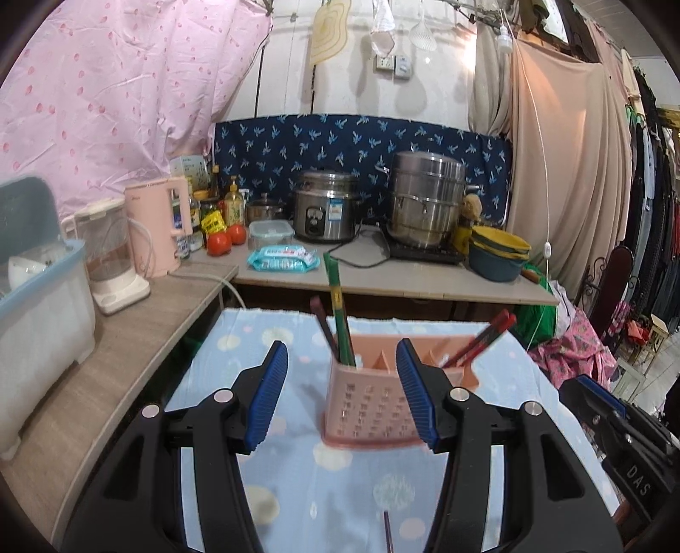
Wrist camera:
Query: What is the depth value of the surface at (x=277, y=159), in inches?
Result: 43.5 inches from the camera.
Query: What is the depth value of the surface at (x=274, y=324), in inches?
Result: 20.2 inches from the camera.
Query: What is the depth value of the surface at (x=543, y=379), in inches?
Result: 15.6 inches from the camera.
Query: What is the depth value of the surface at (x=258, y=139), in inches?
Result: 41.6 inches from the camera.
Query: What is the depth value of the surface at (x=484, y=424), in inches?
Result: 2.3 inches from the camera.
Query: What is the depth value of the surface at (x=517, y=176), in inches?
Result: 37.2 inches from the camera.
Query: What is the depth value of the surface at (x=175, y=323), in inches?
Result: Around 16.2 inches.
